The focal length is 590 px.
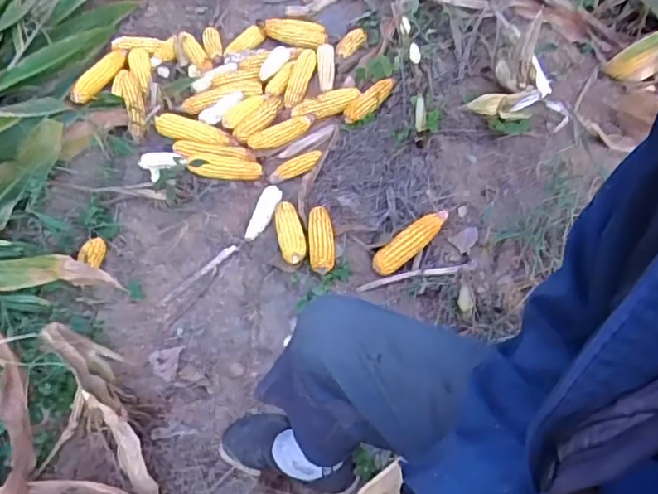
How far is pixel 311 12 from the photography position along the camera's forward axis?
2.005 metres

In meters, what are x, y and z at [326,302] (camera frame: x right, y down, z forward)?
(-0.003, 0.060, 0.639)

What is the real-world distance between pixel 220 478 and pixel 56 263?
53.2 cm

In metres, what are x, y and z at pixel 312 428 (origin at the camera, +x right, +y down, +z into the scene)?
(-0.020, 0.222, 0.729)

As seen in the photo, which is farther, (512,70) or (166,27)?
(166,27)

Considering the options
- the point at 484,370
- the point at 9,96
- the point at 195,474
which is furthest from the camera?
the point at 9,96

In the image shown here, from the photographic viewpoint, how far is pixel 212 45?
191.1 cm

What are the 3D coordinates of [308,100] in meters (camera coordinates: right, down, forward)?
(-0.055, -0.398, 1.616)

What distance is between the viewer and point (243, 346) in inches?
47.23

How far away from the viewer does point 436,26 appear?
1.663 meters

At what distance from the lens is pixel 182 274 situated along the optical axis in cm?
130.7

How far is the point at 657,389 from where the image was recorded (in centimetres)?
23.8

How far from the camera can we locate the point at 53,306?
1.210 metres

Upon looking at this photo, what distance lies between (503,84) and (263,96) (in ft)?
2.138

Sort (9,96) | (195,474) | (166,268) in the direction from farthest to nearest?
(9,96)
(166,268)
(195,474)

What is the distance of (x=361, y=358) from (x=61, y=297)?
88.7 centimetres

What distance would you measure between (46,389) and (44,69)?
1070mm

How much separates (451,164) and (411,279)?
33.0 centimetres

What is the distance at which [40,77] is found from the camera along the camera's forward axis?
170.6cm

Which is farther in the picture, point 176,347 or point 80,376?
point 176,347

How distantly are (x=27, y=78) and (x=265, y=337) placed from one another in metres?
1.072

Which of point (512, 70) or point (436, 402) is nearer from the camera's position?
point (436, 402)

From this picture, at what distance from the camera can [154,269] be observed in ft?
4.324
